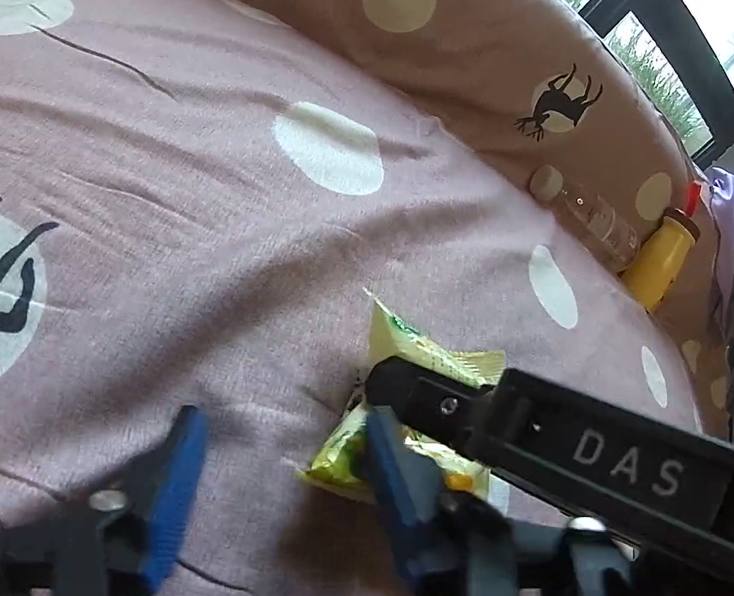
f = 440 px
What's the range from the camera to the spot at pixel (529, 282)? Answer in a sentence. The distance between the lens and the spot at pixel (529, 282) is 29.4cm.
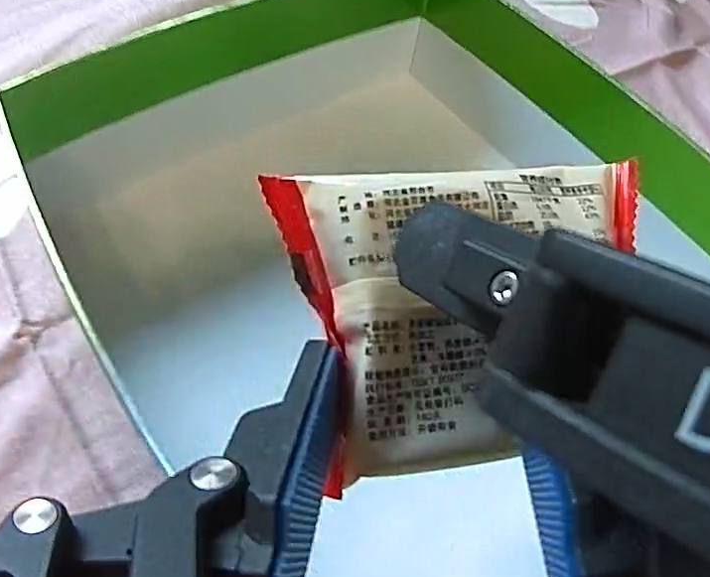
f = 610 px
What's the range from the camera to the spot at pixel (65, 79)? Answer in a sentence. The distance between the lens and the spot at pixel (65, 79) is 18.9cm.
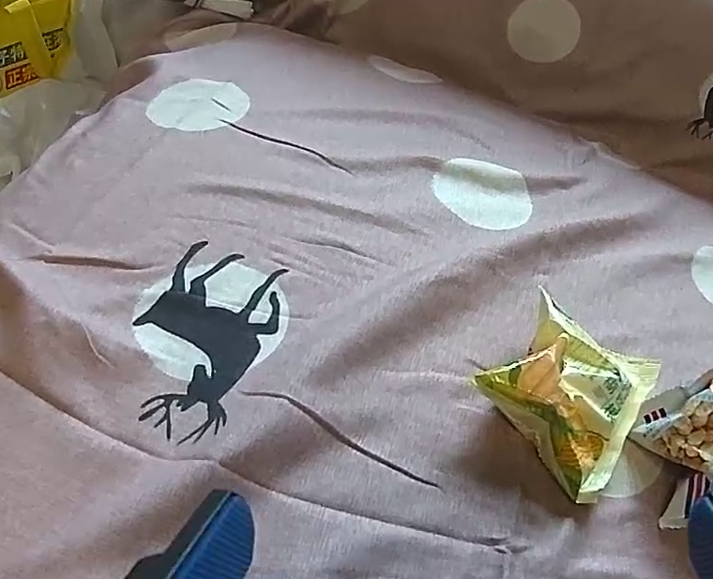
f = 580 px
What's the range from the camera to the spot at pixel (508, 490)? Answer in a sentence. The distance between the lens and the spot at pixel (508, 490) is 23.1cm.
